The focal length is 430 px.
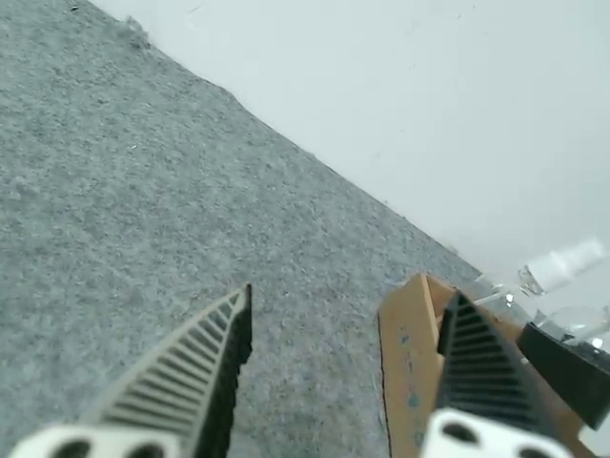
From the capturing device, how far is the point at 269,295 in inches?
9.72

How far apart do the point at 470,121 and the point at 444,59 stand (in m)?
0.065

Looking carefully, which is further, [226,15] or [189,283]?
[226,15]

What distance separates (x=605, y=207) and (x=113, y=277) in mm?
455

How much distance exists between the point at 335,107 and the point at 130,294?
0.302 meters

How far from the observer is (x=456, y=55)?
384 millimetres

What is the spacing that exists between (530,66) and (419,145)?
11.6 centimetres

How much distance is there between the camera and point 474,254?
50.8 cm

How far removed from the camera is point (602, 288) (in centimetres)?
48.5

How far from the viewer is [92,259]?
0.677ft

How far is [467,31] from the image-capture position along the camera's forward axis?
370mm

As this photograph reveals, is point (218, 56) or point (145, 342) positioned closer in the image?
point (145, 342)

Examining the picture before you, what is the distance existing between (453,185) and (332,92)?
16.2 centimetres

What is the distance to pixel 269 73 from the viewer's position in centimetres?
42.9

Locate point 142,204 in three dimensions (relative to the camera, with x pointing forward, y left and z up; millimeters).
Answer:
(240, 89, 16)

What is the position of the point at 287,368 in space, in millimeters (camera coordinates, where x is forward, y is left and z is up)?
(224, 8, -70)

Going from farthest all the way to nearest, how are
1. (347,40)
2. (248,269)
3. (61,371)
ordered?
1. (347,40)
2. (248,269)
3. (61,371)

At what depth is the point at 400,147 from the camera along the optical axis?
0.448 m

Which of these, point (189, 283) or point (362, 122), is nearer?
point (189, 283)

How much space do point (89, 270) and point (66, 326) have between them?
2.9 cm

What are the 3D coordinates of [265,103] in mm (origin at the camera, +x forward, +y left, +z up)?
(447, 39, 135)

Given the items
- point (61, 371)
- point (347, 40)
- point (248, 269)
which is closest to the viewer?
point (61, 371)

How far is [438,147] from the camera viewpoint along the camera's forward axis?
1.443ft
